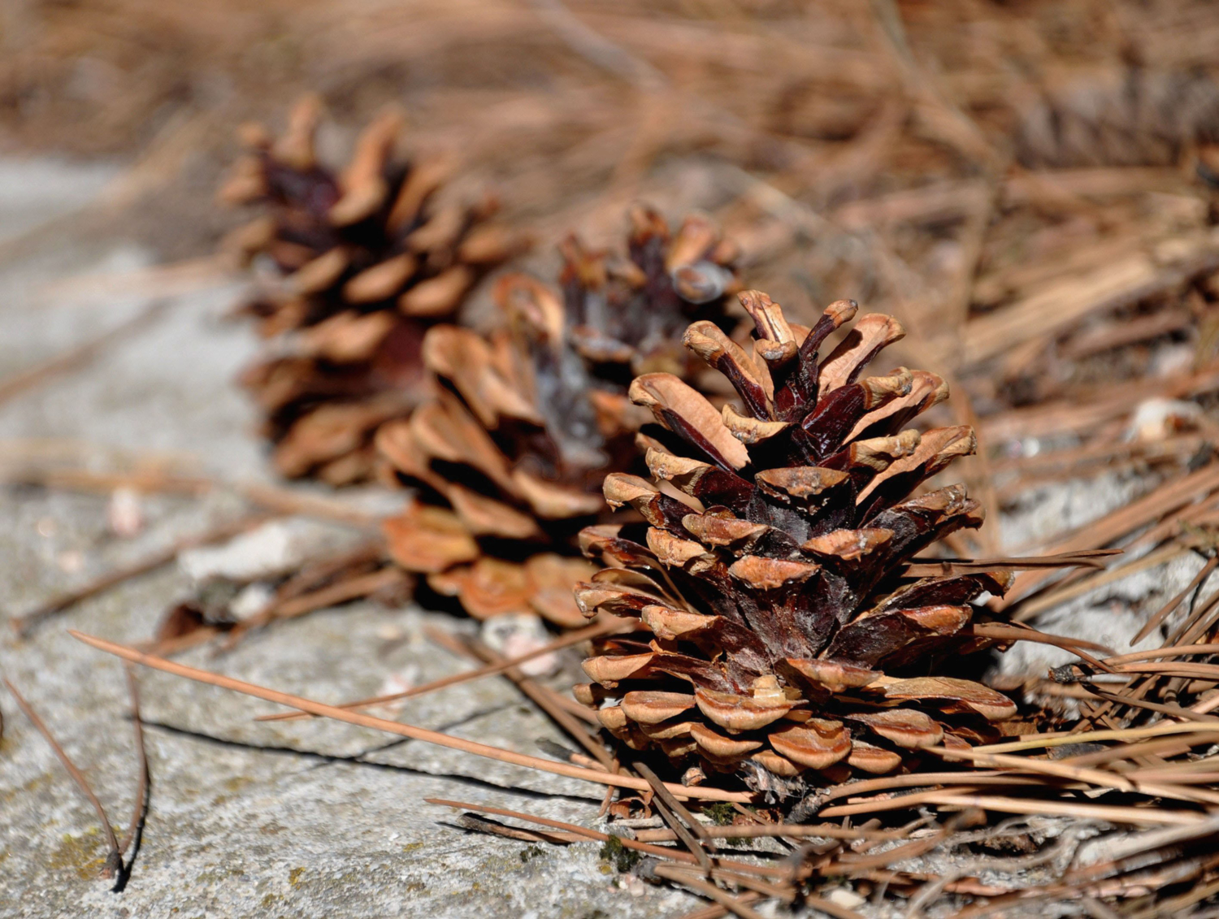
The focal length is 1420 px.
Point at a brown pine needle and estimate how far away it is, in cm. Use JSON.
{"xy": [400, 726], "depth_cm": 21.6}
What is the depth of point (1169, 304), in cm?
28.5
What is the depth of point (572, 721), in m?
0.226
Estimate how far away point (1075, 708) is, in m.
0.208
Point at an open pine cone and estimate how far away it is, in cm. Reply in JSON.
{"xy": [787, 562], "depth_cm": 19.0}
